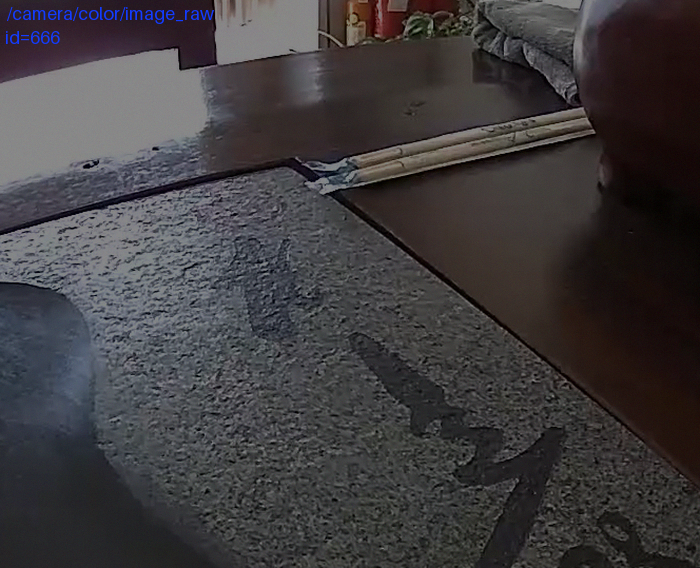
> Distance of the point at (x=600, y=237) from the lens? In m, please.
0.305
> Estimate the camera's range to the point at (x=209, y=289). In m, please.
0.275
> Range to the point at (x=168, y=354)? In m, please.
0.239
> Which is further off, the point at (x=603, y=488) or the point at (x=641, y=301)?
point at (x=641, y=301)
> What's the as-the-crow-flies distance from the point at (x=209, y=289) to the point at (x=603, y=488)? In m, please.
0.154
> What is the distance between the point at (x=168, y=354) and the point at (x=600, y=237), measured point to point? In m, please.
0.174
